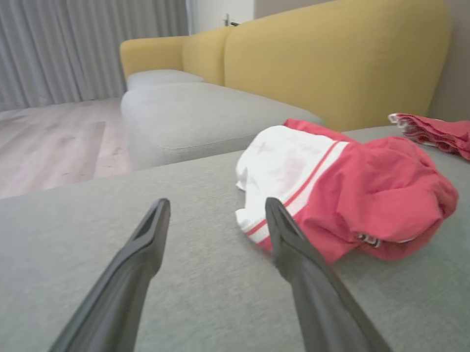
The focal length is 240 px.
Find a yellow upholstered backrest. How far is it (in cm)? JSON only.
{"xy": [343, 57], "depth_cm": 68.6}
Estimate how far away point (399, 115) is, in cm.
42.0
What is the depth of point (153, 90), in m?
1.13
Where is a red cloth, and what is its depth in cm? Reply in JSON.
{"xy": [382, 201], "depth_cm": 17.2}
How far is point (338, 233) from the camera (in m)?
0.18
